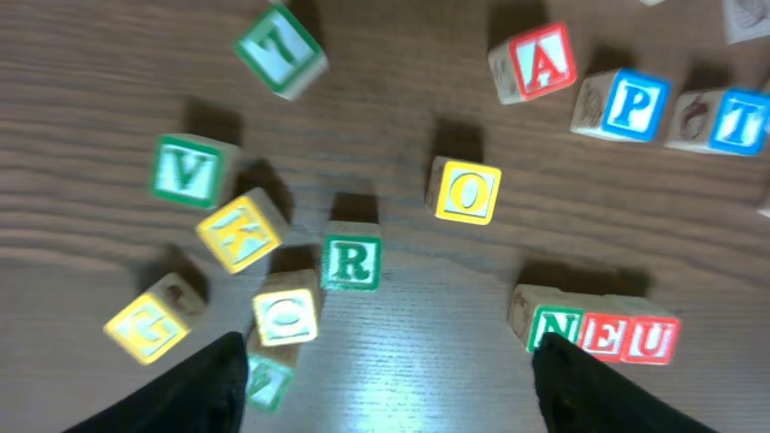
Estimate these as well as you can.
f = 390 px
Once the picture is rotated 180 degrees, which would have the larger top-origin y pixel value, the blue block at pixel (640, 90) or the yellow block at pixel (146, 328)?
=> The blue block.
If the image were rotated by 180 degrees, would the blue block at pixel (640, 90) lie to the right or left of the yellow block at pixel (146, 328)?
=> Left.
The blue block at pixel (640, 90) would end up on which side, left or right, if the picture were turned through 180°?
=> Left.
Would cropping away the left half of the photo leave the red-framed cube at pixel (653, 332) in it?
=> Yes.
Sorting by position in the frame with the lowest in the image listed first, which of the blue block at pixel (640, 90) or the red-framed cube at pixel (653, 332) comes first?
=> The red-framed cube.
Measuring how far the yellow block at pixel (146, 328) is from the red-framed cube at pixel (653, 332), with the tape's end hooked on the red-framed cube at pixel (653, 332), which way does the tape run across the photo: right or left?
=> Left.
